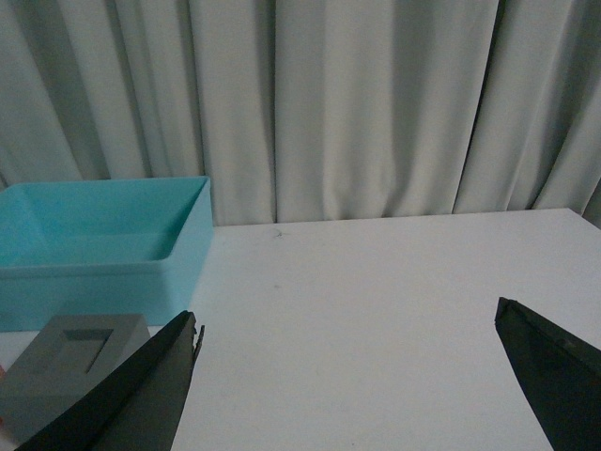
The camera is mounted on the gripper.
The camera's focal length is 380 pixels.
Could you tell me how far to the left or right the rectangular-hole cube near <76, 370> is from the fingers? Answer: 0.202 m to the left
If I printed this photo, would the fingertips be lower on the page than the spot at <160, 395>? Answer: no
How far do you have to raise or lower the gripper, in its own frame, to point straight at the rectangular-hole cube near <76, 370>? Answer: 0.196 m down
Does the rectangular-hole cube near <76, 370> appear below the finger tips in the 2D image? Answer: yes
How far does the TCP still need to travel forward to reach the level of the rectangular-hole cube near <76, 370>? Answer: 0.139 m
